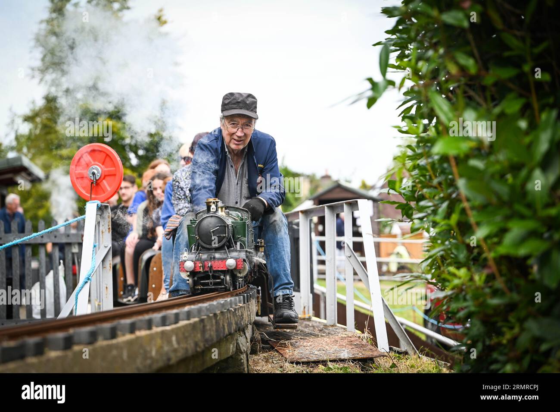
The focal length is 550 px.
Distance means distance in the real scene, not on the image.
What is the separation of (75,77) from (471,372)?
1853 centimetres

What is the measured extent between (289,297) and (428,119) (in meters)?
2.56

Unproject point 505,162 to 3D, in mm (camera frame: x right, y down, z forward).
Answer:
(801, -154, 1953)

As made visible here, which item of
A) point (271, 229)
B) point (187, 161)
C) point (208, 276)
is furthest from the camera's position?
point (187, 161)

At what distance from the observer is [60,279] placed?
8.08m

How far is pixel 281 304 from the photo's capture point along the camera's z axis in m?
5.04

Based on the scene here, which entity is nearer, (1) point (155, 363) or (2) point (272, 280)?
(1) point (155, 363)

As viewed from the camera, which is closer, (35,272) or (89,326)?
(89,326)

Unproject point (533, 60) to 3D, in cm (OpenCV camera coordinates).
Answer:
(103, -59, 223)

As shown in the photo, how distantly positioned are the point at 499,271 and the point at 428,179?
2.31ft

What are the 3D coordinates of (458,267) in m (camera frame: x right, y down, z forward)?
(0.87, 0.30, 2.67)

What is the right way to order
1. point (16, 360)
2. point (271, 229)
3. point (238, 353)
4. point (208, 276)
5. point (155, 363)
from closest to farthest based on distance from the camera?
point (16, 360) → point (155, 363) → point (238, 353) → point (208, 276) → point (271, 229)

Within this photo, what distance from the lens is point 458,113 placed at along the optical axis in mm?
2223

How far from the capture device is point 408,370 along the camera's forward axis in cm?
375

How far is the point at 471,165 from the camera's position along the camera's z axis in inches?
79.8

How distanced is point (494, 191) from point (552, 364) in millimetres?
655

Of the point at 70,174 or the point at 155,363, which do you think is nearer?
the point at 155,363

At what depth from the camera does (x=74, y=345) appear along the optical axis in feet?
6.42

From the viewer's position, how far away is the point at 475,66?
2.11m

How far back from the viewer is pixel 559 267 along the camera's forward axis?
1.77 metres

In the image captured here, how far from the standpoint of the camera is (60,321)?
2598 mm

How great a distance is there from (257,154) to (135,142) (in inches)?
614

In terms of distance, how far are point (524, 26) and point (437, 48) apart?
0.46 metres
